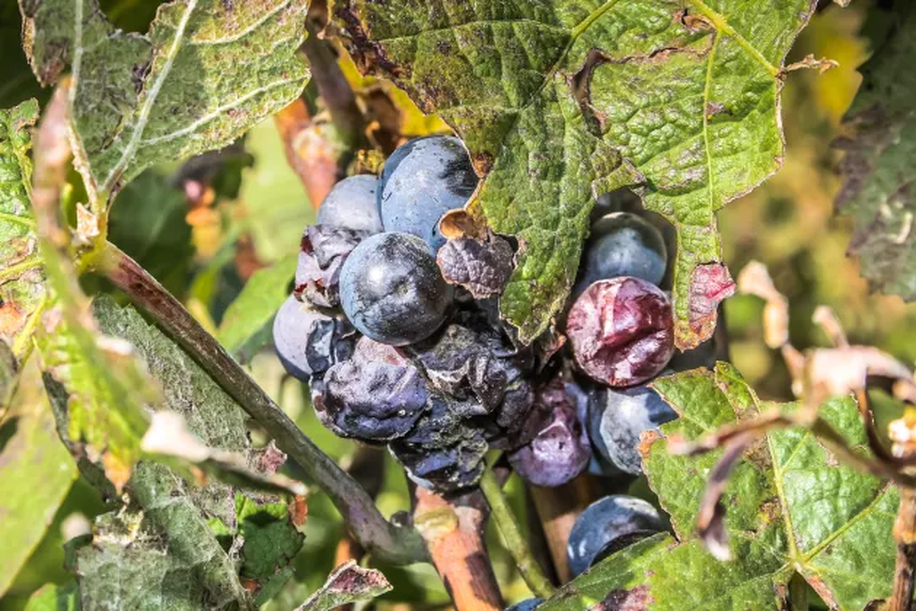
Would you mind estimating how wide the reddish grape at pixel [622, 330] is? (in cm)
Close to 1.4 cm.
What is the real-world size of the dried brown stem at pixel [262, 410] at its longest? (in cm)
Estimated 5.5 cm.
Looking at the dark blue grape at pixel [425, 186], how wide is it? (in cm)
Best guess: 1.4 cm.
